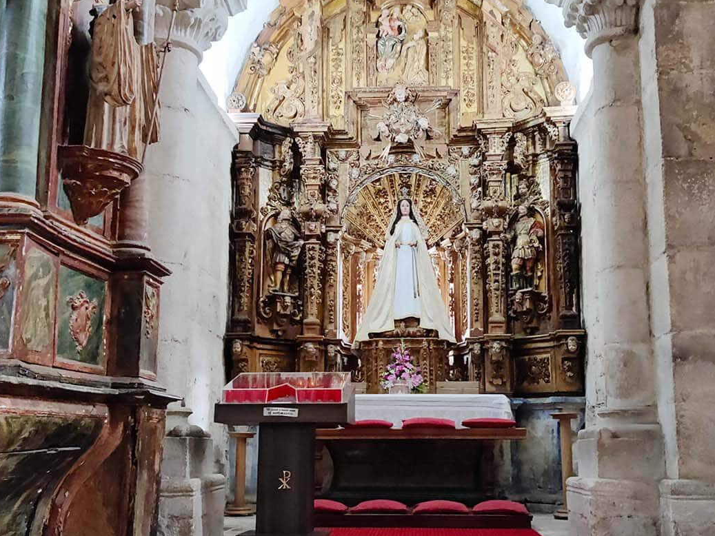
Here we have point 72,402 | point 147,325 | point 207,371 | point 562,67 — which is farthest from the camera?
point 562,67

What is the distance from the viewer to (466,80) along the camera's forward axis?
1001cm

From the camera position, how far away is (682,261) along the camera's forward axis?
4.83 metres

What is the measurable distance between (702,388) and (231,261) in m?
5.57

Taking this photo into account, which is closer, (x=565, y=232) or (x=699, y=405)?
(x=699, y=405)

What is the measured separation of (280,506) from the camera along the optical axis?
5.10 meters

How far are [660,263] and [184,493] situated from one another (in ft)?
10.7

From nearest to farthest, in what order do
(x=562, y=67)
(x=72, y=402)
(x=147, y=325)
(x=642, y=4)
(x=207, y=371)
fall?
(x=72, y=402), (x=147, y=325), (x=642, y=4), (x=207, y=371), (x=562, y=67)

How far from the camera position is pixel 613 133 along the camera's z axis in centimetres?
545

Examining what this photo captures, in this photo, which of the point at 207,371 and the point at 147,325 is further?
the point at 207,371

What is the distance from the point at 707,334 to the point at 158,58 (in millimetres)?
3660

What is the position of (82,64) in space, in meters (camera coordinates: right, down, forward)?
(-1.48, -1.09, 4.38)

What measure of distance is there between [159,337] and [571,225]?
5035mm

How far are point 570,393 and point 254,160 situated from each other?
14.4 ft

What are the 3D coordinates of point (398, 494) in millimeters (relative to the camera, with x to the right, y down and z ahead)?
(386, 2112, 7357)

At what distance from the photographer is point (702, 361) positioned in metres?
4.71

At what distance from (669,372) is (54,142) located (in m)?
3.69

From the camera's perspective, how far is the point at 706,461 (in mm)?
4602

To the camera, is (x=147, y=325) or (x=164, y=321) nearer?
(x=147, y=325)

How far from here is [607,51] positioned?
18.4 ft

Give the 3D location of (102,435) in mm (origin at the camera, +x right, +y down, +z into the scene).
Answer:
(-1345, 884, 4218)

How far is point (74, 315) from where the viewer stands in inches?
165

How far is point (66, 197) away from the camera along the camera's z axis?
4.24m
